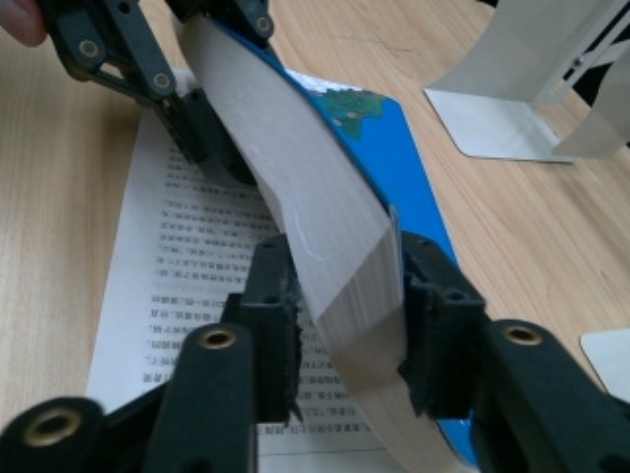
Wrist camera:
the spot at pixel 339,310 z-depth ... 9.2cm
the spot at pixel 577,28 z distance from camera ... 37.8cm
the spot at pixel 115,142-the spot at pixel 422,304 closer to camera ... the spot at pixel 422,304
